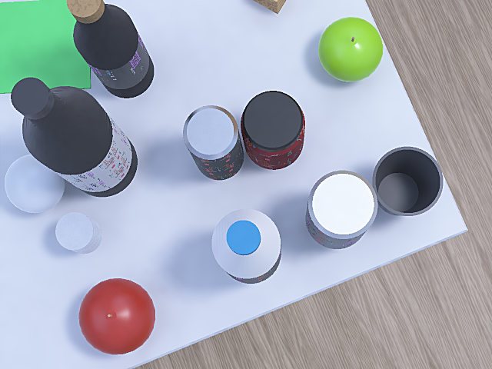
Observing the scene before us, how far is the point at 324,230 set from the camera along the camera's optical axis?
89.6cm

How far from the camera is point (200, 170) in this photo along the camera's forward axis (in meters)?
1.013

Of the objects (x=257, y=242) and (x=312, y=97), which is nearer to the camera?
(x=257, y=242)

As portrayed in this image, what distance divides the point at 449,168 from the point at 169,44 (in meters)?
0.953

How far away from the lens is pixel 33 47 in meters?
1.056

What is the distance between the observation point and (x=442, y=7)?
75.42 inches

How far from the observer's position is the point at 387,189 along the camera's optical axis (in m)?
1.016

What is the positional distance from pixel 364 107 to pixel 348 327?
87.3 centimetres

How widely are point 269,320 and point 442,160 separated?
1.522ft

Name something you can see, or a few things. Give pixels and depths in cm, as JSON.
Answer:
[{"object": "can", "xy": [214, 141], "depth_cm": 89.9}, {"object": "bottle", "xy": [247, 246], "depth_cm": 82.7}]

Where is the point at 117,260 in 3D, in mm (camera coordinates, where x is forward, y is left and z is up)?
(1020, 139, -82)

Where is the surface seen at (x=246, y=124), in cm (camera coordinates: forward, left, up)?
(92.6, 0.0, 5.9)

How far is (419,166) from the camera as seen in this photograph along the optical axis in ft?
3.201

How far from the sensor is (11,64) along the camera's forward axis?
1.054 metres

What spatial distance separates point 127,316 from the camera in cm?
94.1

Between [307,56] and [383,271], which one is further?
[383,271]

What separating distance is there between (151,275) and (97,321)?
0.096 m
